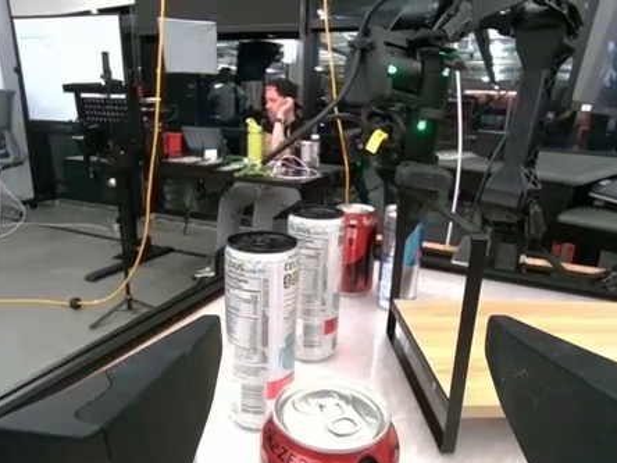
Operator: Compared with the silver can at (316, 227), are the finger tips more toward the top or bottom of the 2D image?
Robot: Bottom.
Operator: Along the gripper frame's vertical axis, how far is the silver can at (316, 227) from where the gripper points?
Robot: 68 millimeters down.
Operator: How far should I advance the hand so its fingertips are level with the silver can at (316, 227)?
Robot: 318 millimeters.
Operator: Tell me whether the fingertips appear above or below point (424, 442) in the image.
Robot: Above.
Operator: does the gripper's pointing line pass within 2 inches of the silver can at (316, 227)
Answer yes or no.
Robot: No.
